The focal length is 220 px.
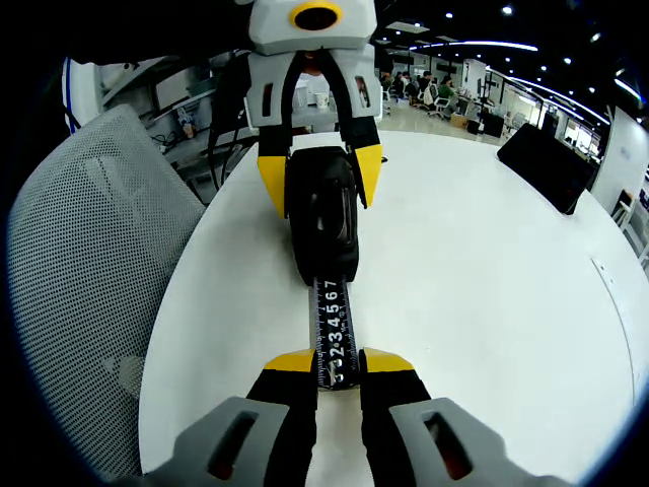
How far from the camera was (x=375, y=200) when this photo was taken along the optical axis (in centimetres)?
23.8

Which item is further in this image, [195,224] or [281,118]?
[195,224]

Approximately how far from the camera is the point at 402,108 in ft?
13.152

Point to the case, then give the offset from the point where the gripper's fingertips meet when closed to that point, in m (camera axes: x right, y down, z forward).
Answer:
[321,212], offset (-0.010, -0.083, -0.001)

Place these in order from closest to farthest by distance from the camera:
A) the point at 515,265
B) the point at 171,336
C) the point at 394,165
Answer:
the point at 171,336, the point at 515,265, the point at 394,165

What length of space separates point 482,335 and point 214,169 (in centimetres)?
134.1

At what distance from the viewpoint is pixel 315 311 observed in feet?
0.437

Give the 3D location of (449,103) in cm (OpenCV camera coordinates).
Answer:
(258.6, -321.3, 343.0)

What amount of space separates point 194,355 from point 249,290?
0.231 feet

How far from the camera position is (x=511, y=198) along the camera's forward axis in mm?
246

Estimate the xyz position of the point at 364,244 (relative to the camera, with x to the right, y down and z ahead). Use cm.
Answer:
(2.8, -0.5, 19.0)

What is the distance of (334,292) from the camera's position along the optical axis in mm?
142

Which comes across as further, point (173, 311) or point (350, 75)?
point (173, 311)

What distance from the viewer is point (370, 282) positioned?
0.161 meters

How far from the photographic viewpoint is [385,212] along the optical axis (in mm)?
221

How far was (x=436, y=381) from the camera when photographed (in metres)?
0.105

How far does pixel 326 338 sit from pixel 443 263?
0.392ft

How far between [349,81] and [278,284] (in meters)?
0.159
